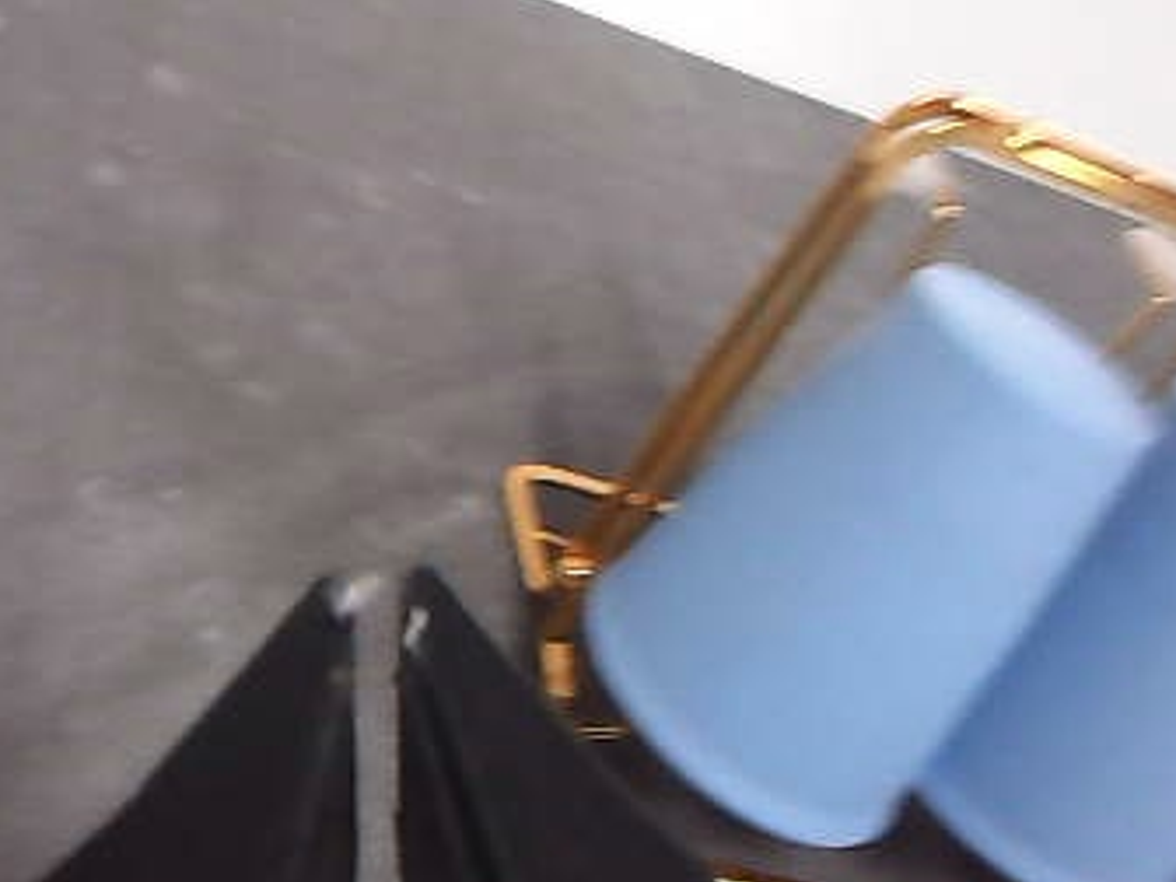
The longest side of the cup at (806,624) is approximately 5.1 in.
